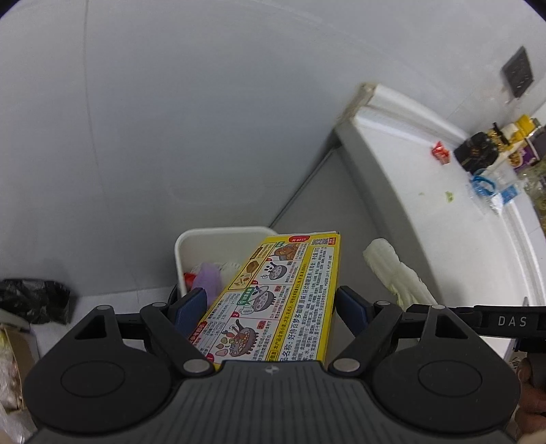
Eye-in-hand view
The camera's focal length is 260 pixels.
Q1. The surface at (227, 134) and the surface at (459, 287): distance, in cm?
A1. around 34.5 centimeters

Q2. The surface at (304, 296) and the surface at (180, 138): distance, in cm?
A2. around 23.2 centimeters

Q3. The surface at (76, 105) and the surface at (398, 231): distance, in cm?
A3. around 36.5 centimeters

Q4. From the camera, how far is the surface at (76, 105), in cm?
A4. around 16.6 centimeters

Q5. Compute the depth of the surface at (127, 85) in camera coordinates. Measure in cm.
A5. around 17.7 centimeters

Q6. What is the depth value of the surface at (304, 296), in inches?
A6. around 5.1 inches

